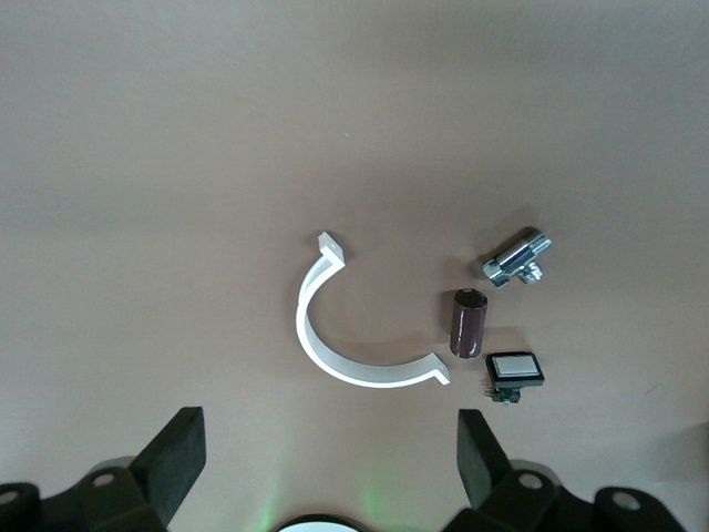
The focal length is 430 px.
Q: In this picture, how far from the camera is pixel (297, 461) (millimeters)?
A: 533 mm
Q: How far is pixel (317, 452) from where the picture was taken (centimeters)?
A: 52.4 cm
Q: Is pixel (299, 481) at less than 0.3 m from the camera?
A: No
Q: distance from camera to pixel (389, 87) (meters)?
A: 0.307 m
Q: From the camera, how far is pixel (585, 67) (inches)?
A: 11.9 in
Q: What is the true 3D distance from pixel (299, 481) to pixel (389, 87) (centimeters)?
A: 48.6 cm
